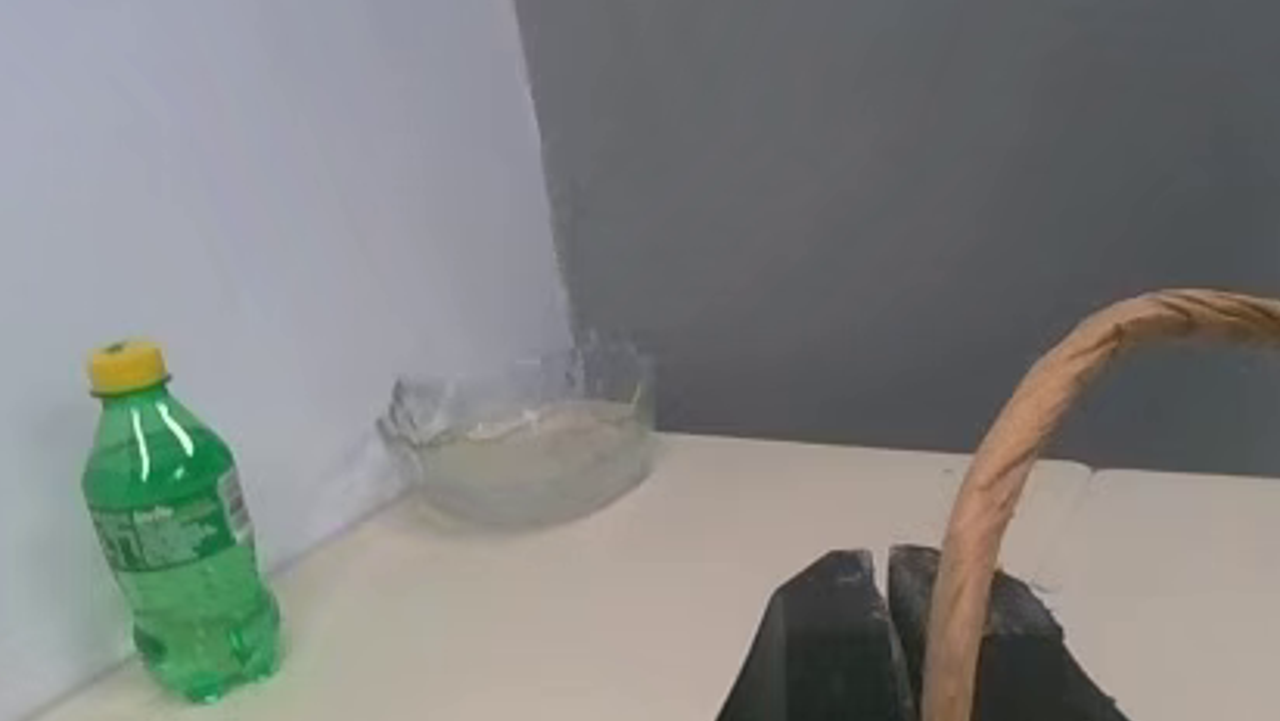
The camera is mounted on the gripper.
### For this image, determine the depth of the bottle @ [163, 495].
51.2 cm from the camera.

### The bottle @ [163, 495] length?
I'd say 16.2 cm.

